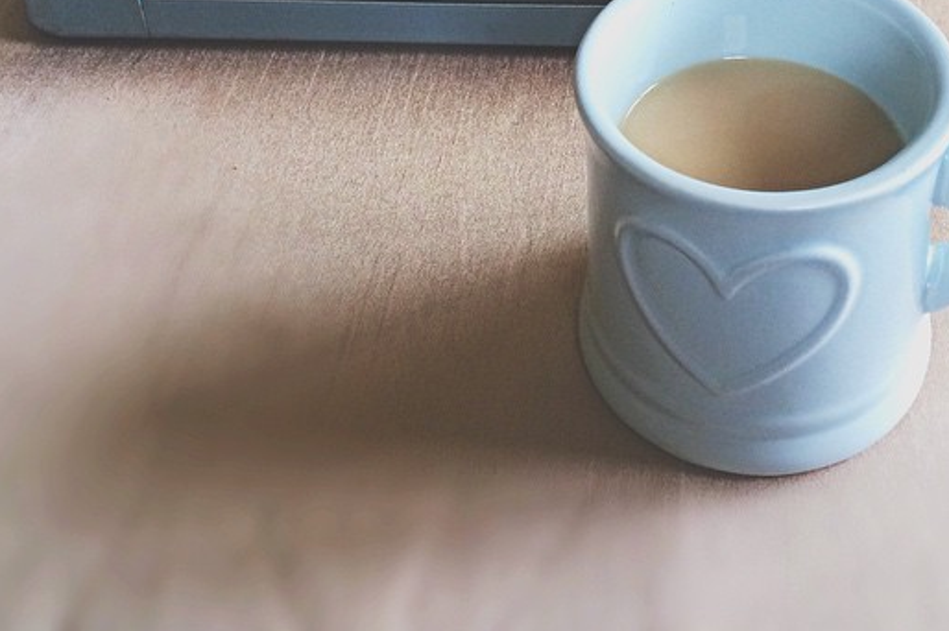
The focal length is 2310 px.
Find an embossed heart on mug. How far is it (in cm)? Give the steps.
Location: (737, 305)
Endpoints: (630, 290), (842, 320)
Apparent size = √((842 − 630)² + (320 − 290)²) = 214 px
True size ≈ 5.7 cm
Depth = focal length × true size / apparent size = 2310 × 5.7 / 214 = 61.5 cm
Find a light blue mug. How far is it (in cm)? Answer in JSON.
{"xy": [804, 261], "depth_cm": 60.5}
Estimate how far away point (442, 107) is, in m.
0.78
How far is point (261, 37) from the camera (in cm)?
80.4
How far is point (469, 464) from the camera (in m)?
0.66
